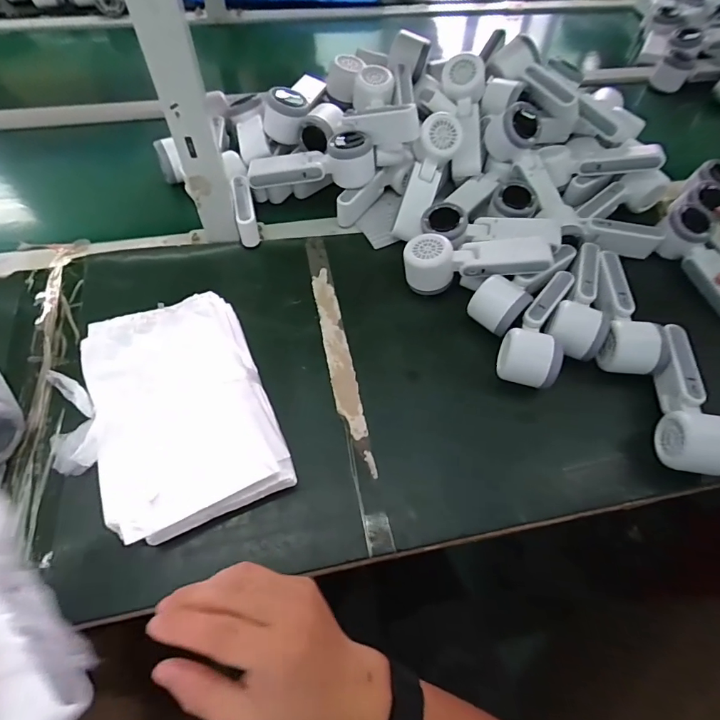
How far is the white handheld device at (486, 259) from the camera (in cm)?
52.3
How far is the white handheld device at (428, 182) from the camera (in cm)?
57.4
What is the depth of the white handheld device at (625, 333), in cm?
51.6
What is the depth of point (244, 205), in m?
0.57
